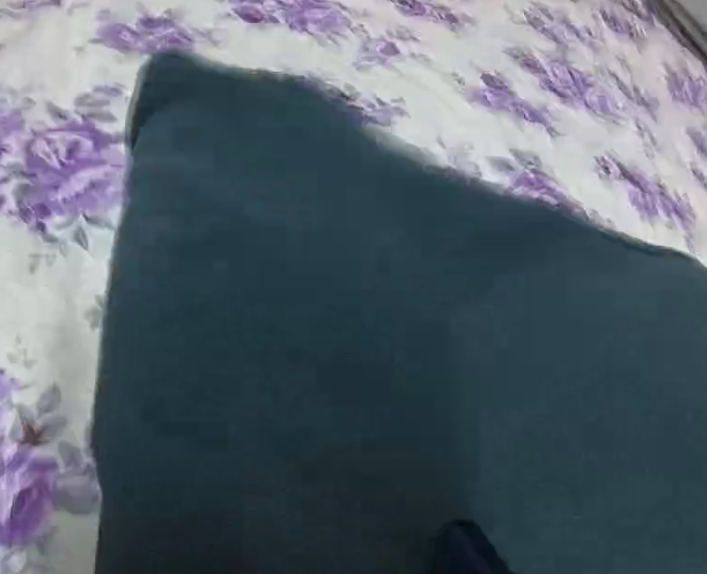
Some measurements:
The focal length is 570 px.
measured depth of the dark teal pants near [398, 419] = 116 mm
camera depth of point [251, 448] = 103 mm
